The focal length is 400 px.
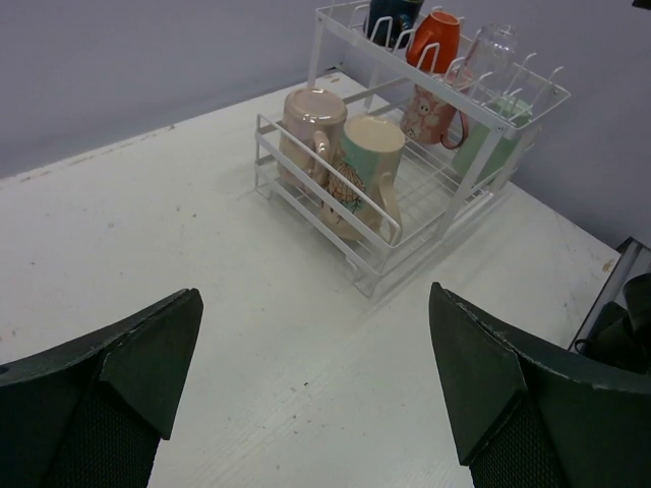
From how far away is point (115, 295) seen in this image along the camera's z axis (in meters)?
0.464

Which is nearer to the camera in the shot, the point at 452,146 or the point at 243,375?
the point at 243,375

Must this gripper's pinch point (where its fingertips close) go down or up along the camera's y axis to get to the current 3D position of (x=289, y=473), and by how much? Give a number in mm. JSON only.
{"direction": "down", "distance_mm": 194}

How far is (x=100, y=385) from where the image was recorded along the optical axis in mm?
85

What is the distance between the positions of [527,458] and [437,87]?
43.2 centimetres

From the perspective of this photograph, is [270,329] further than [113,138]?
No

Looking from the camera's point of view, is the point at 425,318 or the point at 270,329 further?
the point at 425,318

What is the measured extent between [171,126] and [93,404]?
2.263 feet

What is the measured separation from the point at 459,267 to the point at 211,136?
46.8cm

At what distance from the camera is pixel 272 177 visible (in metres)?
0.646

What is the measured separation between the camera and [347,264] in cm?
56.0

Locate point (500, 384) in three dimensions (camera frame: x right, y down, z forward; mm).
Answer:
(37, 30, 86)

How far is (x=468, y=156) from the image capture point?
668 mm

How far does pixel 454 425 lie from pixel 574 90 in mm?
743

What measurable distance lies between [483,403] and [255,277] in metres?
0.444

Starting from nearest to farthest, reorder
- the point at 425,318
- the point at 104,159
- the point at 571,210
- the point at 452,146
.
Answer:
1. the point at 425,318
2. the point at 104,159
3. the point at 452,146
4. the point at 571,210

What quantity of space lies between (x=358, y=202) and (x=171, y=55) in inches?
16.94

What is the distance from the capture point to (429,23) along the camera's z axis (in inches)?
18.49

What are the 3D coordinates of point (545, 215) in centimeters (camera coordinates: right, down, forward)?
(39.3, -5.9, 72.3)

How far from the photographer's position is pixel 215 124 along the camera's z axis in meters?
0.710

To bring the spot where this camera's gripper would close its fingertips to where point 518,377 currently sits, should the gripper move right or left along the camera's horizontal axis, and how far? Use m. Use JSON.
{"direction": "right", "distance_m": 0.046}

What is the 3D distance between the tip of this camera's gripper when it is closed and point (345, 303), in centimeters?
37.4

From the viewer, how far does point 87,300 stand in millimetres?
453

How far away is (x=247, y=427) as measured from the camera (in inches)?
15.70

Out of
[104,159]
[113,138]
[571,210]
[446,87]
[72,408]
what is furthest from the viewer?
[571,210]

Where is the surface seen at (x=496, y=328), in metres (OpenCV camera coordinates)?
(0.041, 0.020, 0.099)

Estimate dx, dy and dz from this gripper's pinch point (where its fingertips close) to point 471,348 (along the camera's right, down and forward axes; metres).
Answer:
(0.045, 0.002, -0.043)
